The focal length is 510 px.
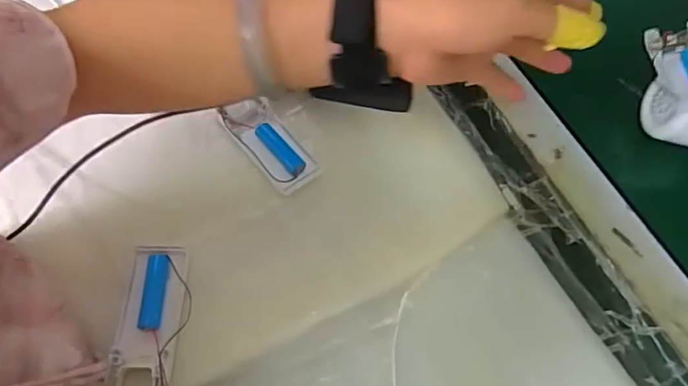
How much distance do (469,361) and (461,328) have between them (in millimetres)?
22

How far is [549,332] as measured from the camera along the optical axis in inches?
13.39

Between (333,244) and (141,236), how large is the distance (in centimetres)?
13.8

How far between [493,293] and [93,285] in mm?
276

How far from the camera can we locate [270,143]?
396 millimetres

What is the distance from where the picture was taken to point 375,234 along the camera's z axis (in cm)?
37.8

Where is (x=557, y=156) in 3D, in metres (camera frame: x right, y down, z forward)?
(0.175, -0.030, 0.416)

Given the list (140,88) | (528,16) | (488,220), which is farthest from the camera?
(488,220)

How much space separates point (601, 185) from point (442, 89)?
0.492 feet

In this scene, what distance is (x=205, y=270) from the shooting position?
1.178 feet

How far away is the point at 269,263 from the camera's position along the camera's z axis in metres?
0.367

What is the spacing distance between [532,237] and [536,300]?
0.050 metres

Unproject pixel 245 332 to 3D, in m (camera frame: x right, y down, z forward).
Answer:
(-0.067, 0.095, 0.345)

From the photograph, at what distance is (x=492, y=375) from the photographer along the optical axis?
33.0 cm

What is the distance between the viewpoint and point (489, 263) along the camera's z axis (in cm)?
36.6

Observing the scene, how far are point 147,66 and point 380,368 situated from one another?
0.791ft

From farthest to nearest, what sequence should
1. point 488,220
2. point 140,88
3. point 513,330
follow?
point 488,220
point 513,330
point 140,88

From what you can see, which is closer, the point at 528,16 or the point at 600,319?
the point at 528,16

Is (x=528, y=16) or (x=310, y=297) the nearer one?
(x=528, y=16)

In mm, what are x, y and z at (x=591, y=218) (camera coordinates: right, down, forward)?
(190, 20, 389)

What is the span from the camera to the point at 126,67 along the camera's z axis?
0.998 ft

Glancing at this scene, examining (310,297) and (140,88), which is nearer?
(140,88)

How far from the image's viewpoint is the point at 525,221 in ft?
1.262
